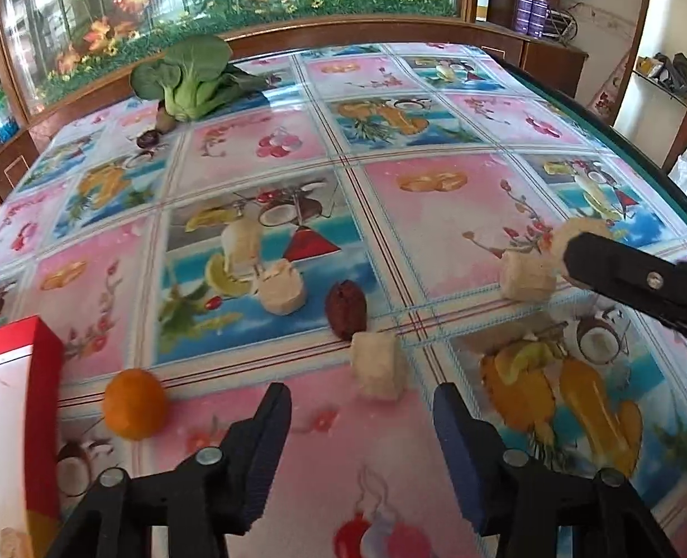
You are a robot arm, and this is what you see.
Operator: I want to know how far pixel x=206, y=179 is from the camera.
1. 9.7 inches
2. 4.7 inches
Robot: 1. 9.7 inches
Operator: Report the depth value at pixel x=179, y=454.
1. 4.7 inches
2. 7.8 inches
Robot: 1. 4.7 inches
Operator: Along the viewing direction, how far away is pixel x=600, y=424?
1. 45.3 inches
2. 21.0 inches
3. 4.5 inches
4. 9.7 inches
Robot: 3. 4.5 inches
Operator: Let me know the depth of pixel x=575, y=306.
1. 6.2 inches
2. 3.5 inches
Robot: 1. 6.2 inches
